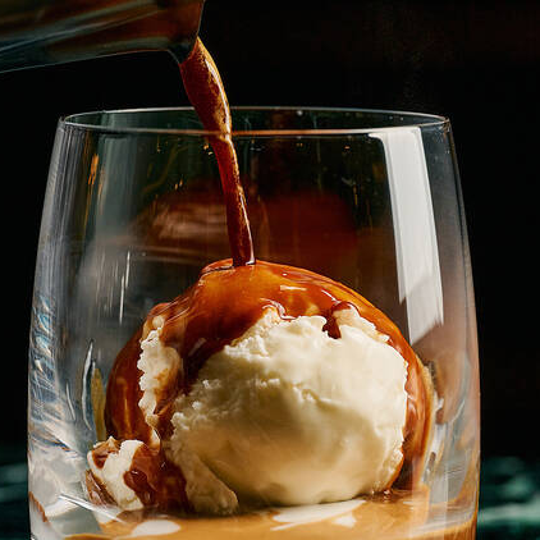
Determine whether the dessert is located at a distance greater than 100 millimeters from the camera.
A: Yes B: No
A: Yes

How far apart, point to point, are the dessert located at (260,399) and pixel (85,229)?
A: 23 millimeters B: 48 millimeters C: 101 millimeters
B: 48 millimeters

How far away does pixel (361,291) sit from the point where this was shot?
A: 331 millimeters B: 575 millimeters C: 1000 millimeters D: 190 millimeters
A: 331 millimeters

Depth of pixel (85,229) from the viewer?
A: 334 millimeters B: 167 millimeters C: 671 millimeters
A: 334 millimeters

